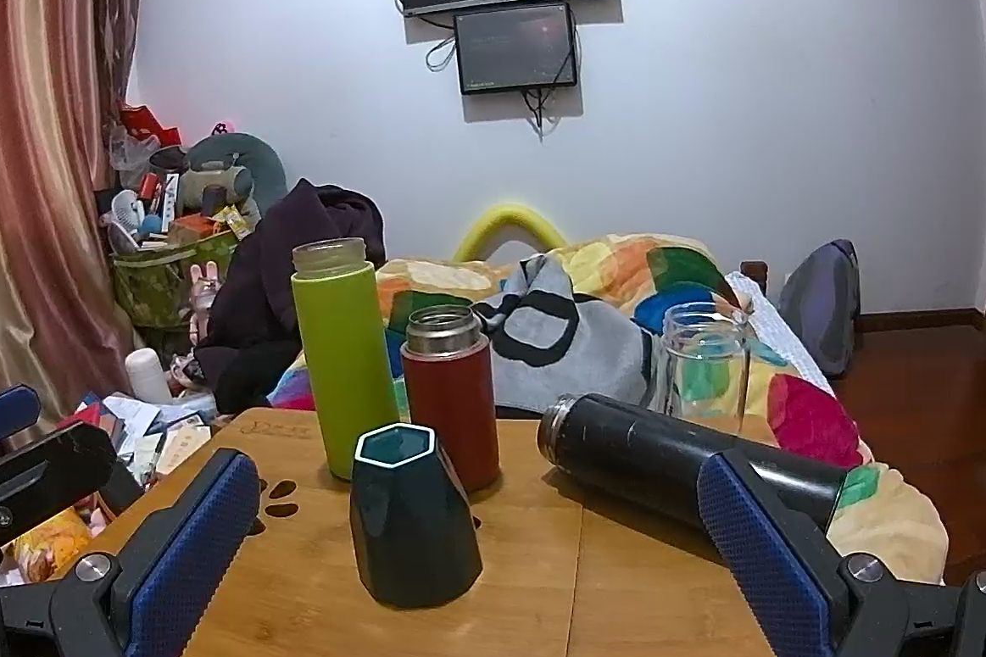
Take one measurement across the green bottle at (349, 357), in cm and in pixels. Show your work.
True size: about 5.9 cm
Edge pixels: (307, 365), (386, 351)
Size in pixels = sqrt((386 - 307)^2 + (365 - 351)^2) = 80 px
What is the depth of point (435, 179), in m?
1.91
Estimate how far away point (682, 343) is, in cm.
33.8
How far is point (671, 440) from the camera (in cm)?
29.8
